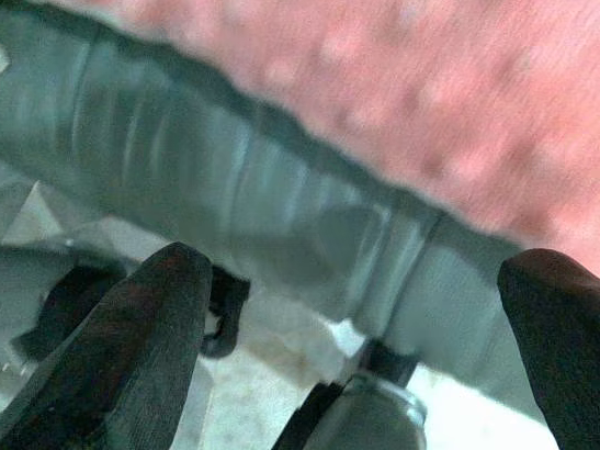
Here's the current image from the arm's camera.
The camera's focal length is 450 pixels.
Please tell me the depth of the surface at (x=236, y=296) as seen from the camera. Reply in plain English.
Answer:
I'd say 668 mm.
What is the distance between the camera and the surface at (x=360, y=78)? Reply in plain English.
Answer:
That's 107 mm.
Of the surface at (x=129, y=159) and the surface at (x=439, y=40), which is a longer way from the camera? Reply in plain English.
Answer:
The surface at (x=129, y=159) is deeper.
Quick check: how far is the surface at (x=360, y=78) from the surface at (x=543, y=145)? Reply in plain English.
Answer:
Close to 44 mm.
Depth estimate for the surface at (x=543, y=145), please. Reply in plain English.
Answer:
It's roughly 92 mm from the lens.
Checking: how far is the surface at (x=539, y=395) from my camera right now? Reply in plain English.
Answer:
82 mm.
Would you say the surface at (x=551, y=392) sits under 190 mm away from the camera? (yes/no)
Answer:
yes
